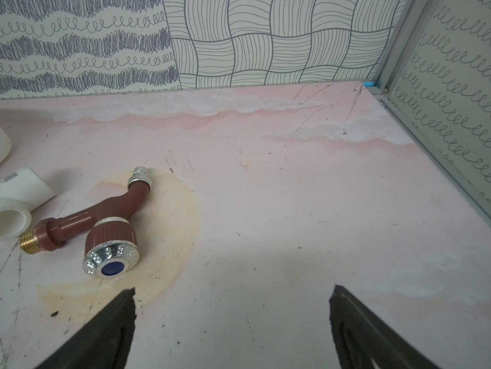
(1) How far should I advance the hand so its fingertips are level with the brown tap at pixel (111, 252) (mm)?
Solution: 50
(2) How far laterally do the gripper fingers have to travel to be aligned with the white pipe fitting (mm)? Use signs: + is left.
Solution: 203
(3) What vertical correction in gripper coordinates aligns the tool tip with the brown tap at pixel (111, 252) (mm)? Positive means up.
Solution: -25
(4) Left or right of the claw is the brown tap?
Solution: left
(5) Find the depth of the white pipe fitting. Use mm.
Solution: 181
